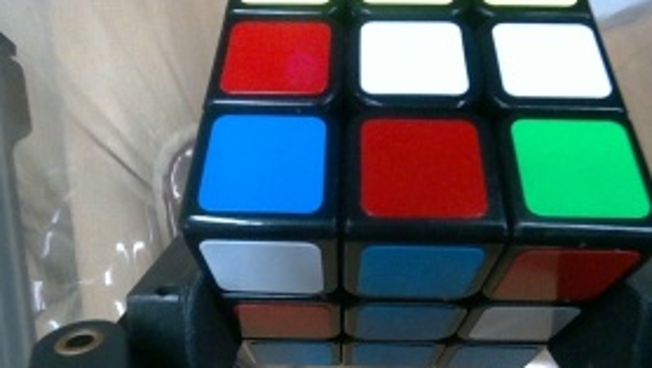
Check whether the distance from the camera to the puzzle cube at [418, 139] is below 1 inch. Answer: no
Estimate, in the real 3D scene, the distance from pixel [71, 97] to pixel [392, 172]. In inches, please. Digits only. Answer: 8.4
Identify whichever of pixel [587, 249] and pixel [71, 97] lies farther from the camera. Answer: pixel [71, 97]
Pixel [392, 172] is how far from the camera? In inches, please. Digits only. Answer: 2.5
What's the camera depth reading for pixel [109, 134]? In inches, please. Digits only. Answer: 9.1
